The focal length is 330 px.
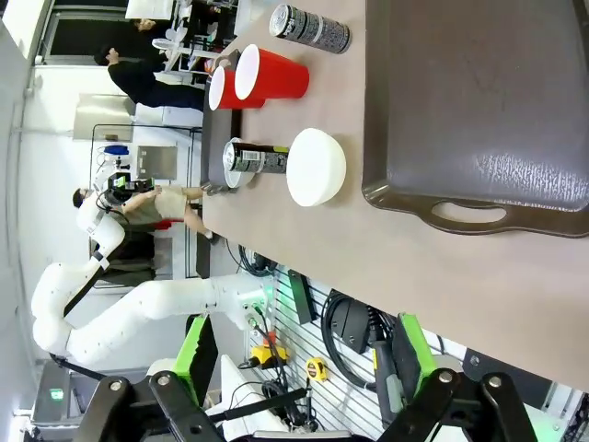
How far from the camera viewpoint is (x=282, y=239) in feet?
2.103

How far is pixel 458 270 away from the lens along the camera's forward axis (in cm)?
31.5

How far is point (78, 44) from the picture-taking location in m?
2.940

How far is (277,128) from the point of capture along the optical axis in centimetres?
64.8

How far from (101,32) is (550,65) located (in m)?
4.430

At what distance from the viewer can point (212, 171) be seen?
101.7 cm

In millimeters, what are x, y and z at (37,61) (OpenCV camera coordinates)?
(-2990, -1932, 2659)

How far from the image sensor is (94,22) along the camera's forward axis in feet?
9.753

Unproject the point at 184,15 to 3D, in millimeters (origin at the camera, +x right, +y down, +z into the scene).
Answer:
(-962, -1849, 2373)

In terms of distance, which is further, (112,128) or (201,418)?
(112,128)

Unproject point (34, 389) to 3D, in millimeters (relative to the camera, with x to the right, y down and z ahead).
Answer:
(-3299, 2036, 2911)

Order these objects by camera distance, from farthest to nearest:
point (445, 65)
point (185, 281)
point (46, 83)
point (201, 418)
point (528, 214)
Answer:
point (46, 83) → point (185, 281) → point (445, 65) → point (528, 214) → point (201, 418)

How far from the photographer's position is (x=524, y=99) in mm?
236

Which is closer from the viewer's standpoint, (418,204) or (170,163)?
(418,204)

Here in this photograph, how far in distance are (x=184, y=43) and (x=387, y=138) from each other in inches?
111.01

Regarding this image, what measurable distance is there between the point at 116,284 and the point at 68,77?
2628 millimetres

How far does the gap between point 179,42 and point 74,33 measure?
1.895 meters

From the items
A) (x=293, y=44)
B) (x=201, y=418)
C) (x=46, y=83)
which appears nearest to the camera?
(x=201, y=418)

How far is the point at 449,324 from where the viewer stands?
0.323 m

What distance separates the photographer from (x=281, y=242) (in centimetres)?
64.1

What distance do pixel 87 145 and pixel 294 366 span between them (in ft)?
11.854

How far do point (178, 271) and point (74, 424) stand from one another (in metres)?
2.352

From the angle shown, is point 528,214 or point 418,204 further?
point 418,204
